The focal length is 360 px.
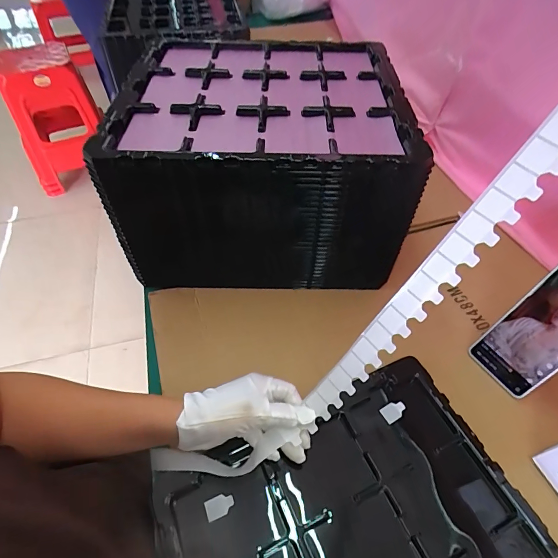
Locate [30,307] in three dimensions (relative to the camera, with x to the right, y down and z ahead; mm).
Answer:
(-1070, 123, 1561)

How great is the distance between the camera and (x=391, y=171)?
0.381 meters

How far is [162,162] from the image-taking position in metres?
0.372

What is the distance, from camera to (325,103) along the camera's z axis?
45.0 centimetres

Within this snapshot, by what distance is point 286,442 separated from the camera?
0.365 metres

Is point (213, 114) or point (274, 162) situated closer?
point (274, 162)

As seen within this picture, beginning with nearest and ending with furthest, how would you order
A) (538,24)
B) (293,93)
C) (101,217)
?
(293,93)
(538,24)
(101,217)

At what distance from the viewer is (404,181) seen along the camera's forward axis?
395 mm

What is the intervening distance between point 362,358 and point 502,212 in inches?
6.59

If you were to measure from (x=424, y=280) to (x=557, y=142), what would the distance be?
128 mm

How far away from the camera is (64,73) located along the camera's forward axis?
1.226 meters

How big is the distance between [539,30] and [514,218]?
0.519 m

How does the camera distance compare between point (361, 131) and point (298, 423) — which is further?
point (361, 131)

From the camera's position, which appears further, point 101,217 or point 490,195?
point 101,217

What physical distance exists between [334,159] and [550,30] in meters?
0.488

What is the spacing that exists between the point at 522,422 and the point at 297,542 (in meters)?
0.287

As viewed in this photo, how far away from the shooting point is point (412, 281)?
308 millimetres

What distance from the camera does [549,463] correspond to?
37.1 cm

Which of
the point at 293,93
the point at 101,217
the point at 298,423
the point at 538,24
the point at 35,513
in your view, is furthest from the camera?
the point at 101,217

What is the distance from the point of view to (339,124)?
0.432 m

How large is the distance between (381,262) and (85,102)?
53.34 inches

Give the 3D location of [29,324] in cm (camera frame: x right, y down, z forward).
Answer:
(-106.5, 19.5, 154.8)

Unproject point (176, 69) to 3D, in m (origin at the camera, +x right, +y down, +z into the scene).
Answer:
(-0.141, -0.287, 0.496)
